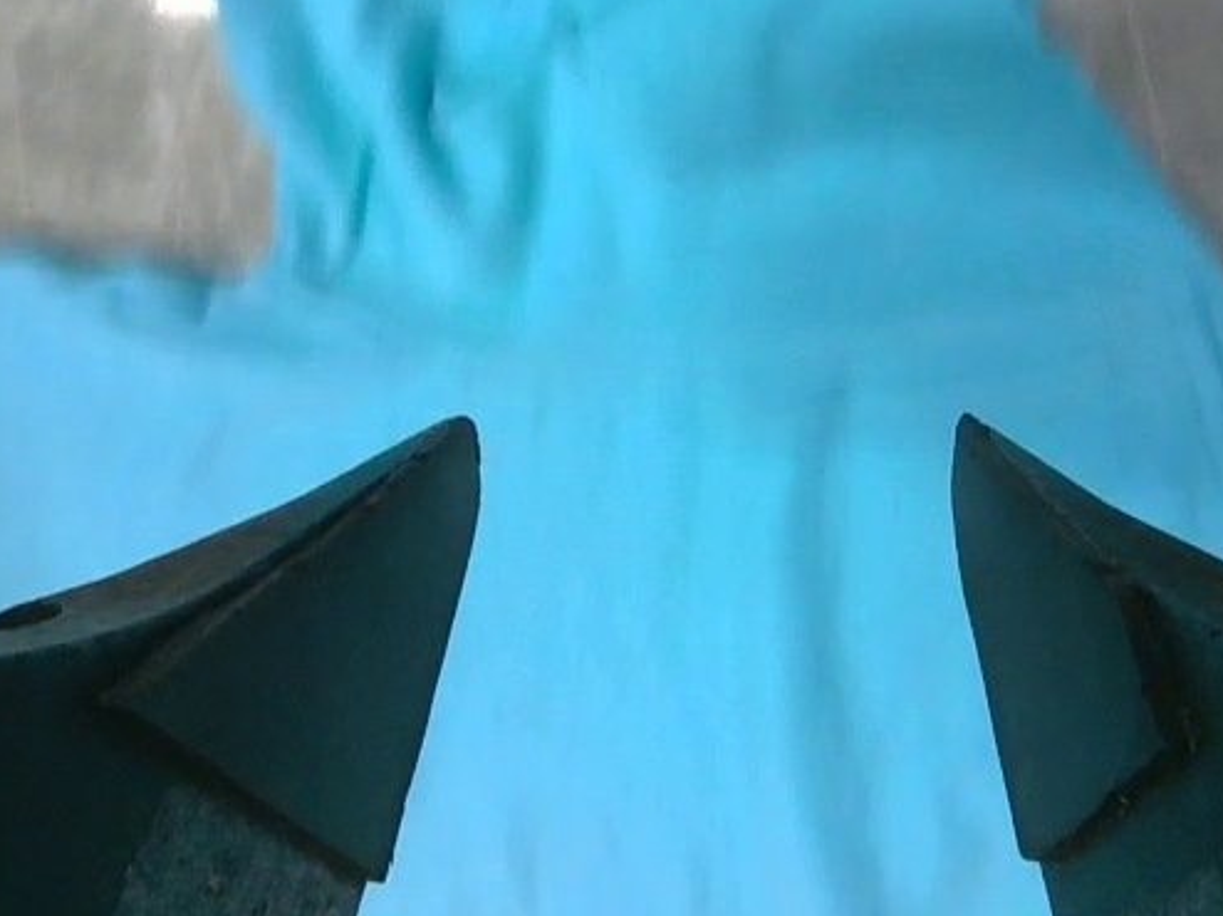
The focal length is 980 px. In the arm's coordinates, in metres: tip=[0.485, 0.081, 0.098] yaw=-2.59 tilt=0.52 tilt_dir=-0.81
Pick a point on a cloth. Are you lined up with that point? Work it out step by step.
Cloth: pixel (711, 184)
Spot straight below the gripper: (764, 287)
Error right in the picture: about -0.011 m
Error up in the picture: about 0.023 m
Picture right, in the arm's axes = (cos(yaw), sin(yaw)) = (cos(-2.59), sin(-2.59)) = (-0.852, -0.524)
Picture up, in the arm's axes = (-sin(yaw), cos(yaw)) = (0.524, -0.852)
Move = error right * picture right + error up * picture up = -0.011 * (-0.852, -0.524) + 0.023 * (0.524, -0.852) = (0.021, -0.014) m
Goal = tip + move = (0.485, 0.081) + (0.021, -0.014) = (0.506, 0.067) m
Distance to move = sqrt(0.021^2 + (-0.014)^2) = 0.025 m
Lined up (within 0.02 m)? 0.025 >= 0.02, so no
